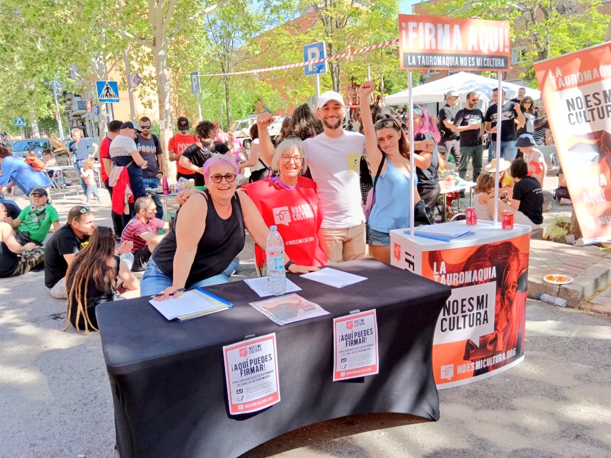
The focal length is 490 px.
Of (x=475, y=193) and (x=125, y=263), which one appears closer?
(x=125, y=263)

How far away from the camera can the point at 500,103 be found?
3453 millimetres

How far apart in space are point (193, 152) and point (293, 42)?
1670cm

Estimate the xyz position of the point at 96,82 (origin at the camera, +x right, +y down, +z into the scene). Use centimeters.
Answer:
(-522, -367, 1229)

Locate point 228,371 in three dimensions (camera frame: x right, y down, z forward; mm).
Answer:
(-342, 633, 2172)

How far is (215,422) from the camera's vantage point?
7.27ft

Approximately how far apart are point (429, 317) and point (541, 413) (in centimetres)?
98

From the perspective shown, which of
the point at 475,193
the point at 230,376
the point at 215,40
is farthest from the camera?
the point at 215,40

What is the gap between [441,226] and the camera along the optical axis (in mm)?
3598

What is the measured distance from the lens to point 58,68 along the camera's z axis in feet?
71.6

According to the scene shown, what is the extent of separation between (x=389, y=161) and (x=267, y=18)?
69.4ft

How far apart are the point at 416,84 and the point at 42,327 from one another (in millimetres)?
32482

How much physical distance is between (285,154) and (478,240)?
1.46 m

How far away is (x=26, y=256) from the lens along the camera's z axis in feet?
22.0

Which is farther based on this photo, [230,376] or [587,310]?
[587,310]

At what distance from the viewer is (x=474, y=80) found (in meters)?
14.8

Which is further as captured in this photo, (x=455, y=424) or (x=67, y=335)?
(x=67, y=335)

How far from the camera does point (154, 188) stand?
8.38 metres

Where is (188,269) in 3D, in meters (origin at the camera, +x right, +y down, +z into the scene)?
(-0.73, 0.25, 3.09)

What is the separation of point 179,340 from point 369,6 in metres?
21.2

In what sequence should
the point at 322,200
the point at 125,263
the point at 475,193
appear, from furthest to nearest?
the point at 475,193 → the point at 125,263 → the point at 322,200

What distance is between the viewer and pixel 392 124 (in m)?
3.78

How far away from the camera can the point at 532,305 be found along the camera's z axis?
473 centimetres
